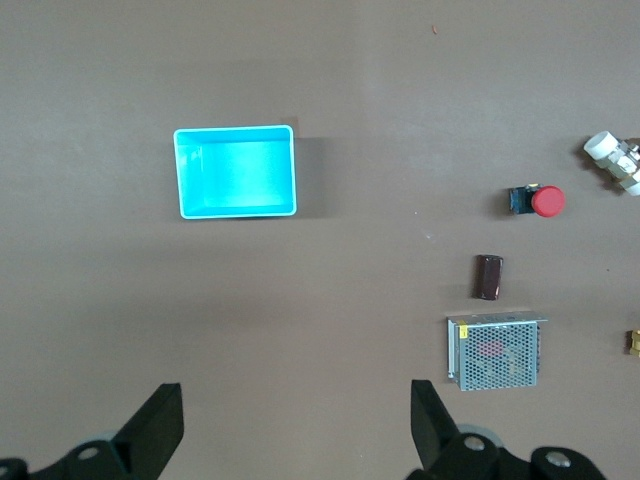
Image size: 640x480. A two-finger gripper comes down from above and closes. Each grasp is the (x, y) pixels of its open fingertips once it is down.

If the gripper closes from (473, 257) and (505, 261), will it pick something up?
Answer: Yes

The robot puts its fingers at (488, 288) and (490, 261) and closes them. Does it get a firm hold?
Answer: No

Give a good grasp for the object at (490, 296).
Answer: [[471, 275], [503, 277]]

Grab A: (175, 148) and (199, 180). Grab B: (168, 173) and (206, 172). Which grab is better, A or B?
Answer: B

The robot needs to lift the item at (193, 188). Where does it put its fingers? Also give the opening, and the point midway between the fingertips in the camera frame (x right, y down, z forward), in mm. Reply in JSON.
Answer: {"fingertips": [[232, 150], [235, 116]], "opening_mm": 41, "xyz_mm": [-113, -141, 492]}

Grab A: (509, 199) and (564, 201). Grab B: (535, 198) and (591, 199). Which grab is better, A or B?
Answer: A

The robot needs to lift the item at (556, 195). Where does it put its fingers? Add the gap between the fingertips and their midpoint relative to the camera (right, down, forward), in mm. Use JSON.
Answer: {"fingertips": [[533, 222], [540, 178]], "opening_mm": 58, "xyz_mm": [277, -57, 499]}

